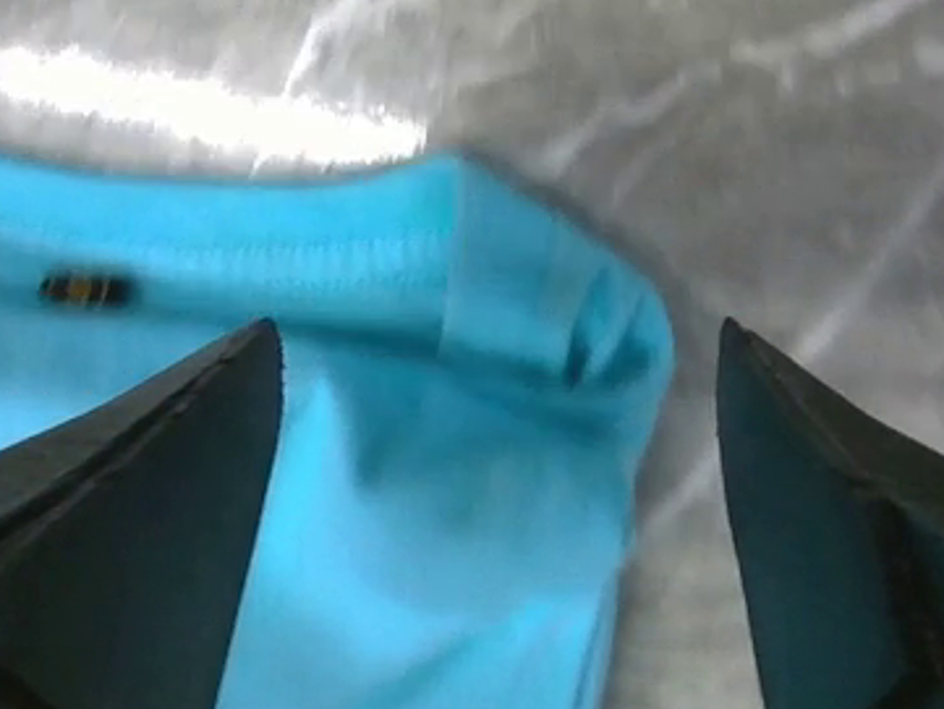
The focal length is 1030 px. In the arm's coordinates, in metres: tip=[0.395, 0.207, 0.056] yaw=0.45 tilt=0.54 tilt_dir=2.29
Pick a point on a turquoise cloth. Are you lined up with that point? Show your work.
Turquoise cloth: at (477, 359)
Where the gripper would land: (535, 254)
Offset right in the picture ~ -0.011 m
Offset up in the picture ~ -0.020 m
Picture right, in the arm's axes = (cos(yaw), sin(yaw)) = (cos(0.45), sin(0.45)) = (0.900, 0.435)
Picture up, in the arm's axes = (-sin(yaw), cos(yaw)) = (-0.435, 0.900)
Move = offset right * picture right + offset up * picture up = -0.011 * (0.900, 0.435) + (-0.020) * (-0.435, 0.900) = (-0.001, -0.023) m
Target = tip + move = (0.395, 0.207) + (-0.001, -0.023) = (0.394, 0.184) m
Length of the move = sqrt((-0.001)**2 + (-0.023)**2) = 0.023 m
Lined up (within 0.02 m)? 0.023 >= 0.02, so no
